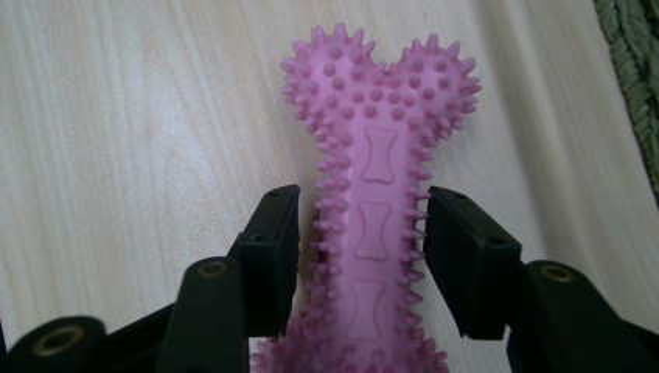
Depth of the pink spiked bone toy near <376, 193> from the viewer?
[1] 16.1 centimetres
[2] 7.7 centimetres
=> 2
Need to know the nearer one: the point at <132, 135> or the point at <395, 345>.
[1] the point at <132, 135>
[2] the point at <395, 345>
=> 2
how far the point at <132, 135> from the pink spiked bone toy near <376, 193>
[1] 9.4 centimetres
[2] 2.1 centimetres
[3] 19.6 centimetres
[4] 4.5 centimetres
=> 1
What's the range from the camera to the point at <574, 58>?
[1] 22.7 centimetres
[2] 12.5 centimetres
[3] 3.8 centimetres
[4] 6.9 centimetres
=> 2
